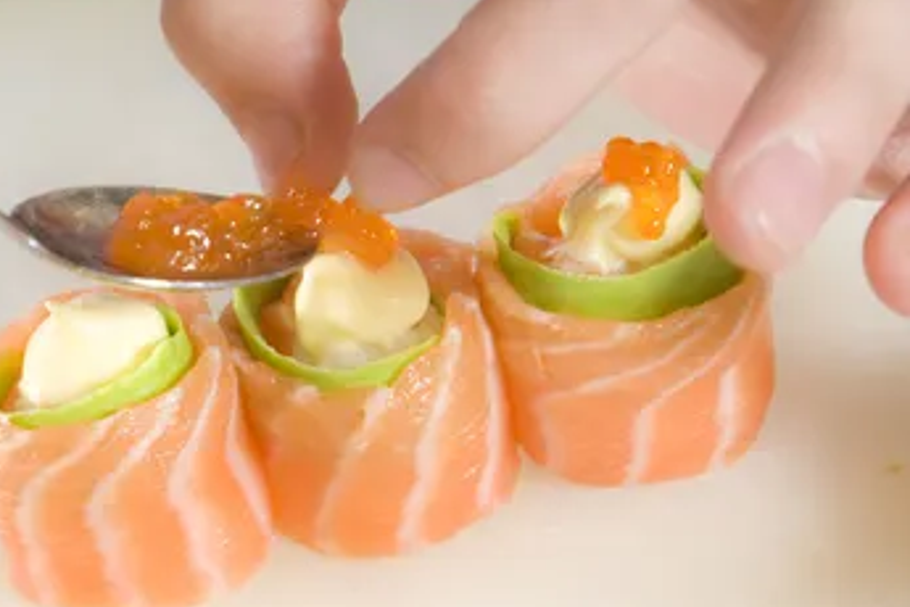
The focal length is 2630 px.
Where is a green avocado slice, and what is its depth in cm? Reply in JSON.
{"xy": [618, 291], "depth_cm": 36.5}
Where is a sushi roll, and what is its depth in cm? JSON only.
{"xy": [626, 323], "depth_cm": 36.6}
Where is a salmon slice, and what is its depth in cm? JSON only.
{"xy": [122, 489], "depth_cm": 35.3}
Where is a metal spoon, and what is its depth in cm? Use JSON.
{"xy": [83, 230], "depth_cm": 37.9}
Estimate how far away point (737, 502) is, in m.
0.371
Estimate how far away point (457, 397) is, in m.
0.361
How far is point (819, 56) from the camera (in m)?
0.307
